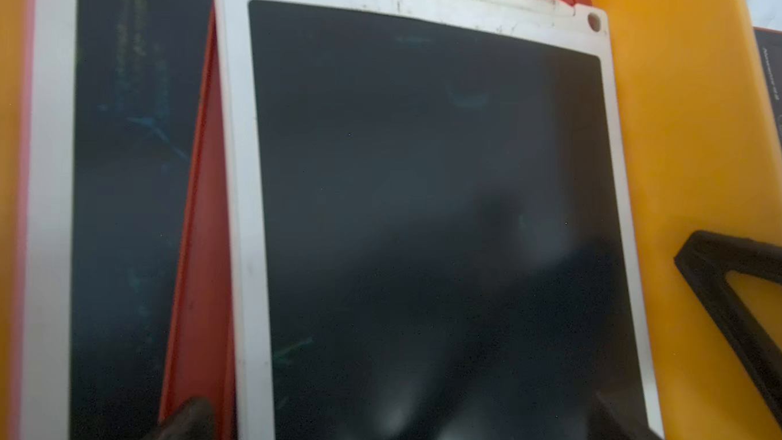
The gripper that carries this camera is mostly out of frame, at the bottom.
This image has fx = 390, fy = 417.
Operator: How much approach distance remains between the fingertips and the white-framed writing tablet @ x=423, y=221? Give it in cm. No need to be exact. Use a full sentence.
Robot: The approach depth from the fingertips to the white-framed writing tablet @ x=423, y=221 is about 4 centimeters.
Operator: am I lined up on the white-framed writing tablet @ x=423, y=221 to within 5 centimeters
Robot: Yes
